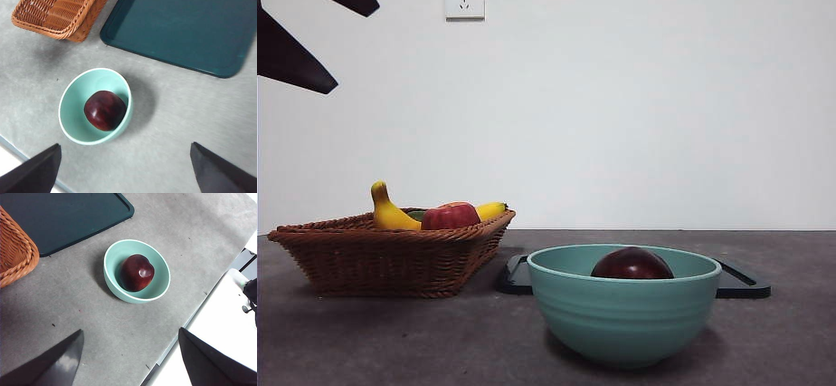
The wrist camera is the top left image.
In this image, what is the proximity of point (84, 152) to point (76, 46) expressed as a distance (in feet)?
0.731

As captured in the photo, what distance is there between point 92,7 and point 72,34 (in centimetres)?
7.9

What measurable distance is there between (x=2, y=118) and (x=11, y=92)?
58 millimetres

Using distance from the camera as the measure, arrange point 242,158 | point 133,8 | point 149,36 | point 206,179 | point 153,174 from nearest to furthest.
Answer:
point 206,179 → point 242,158 → point 153,174 → point 149,36 → point 133,8

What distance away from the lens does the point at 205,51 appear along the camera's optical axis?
341 millimetres

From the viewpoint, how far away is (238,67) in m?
0.311

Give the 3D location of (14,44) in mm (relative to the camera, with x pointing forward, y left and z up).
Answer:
(522, 281, 127)

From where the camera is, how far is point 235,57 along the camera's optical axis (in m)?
0.320

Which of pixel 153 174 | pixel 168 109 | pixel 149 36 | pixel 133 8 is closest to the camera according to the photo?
pixel 153 174

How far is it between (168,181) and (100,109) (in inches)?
5.41

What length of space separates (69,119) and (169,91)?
16.5 centimetres

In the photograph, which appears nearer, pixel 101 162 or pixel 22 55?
pixel 101 162

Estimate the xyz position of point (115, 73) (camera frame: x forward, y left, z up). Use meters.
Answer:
(0.321, 0.019, 0.035)

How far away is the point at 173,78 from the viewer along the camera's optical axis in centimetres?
34.7

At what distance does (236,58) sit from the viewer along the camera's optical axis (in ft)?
1.046

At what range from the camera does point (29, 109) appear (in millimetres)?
427

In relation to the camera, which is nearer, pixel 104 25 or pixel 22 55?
pixel 104 25

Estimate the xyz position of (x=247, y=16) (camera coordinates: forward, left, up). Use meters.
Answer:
(0.340, -0.187, 0.127)

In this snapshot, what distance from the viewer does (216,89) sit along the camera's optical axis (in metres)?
0.316

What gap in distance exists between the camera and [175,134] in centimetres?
31.2

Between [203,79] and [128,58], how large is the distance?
0.138 meters

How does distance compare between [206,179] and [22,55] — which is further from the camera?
[22,55]

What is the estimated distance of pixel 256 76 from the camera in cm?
30.5
